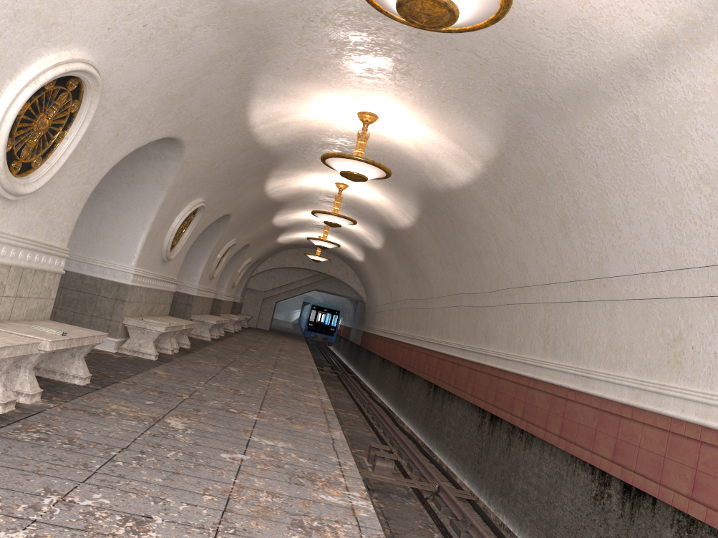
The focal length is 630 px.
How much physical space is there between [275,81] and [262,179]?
196 inches

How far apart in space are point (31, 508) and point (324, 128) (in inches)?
300

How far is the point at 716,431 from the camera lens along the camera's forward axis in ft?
15.5

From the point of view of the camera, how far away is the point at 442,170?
9694mm

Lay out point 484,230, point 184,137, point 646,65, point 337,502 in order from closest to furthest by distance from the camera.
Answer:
1. point 337,502
2. point 646,65
3. point 184,137
4. point 484,230

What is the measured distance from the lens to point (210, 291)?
17.2 meters

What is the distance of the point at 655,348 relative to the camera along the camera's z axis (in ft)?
18.7

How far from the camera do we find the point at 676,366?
211 inches

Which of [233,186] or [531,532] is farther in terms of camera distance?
[233,186]

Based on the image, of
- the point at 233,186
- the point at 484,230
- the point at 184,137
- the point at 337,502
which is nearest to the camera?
the point at 337,502

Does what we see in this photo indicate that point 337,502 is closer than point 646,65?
Yes

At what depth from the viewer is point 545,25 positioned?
5146 mm

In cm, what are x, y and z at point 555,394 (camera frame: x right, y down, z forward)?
(234, 149, 755)

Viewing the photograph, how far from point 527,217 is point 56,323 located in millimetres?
5587

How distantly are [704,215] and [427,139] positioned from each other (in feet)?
15.0

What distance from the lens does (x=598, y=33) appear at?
482 cm

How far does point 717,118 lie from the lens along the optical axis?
4.39 meters

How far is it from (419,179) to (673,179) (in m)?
5.96

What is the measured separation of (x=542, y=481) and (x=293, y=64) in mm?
5662

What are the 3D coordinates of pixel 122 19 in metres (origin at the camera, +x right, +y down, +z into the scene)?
(-1.76, -1.86, 4.72)

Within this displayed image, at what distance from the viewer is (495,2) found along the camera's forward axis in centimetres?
388

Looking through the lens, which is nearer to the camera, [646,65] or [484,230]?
[646,65]

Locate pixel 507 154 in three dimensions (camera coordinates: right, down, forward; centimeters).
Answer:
(177, -136, 757)
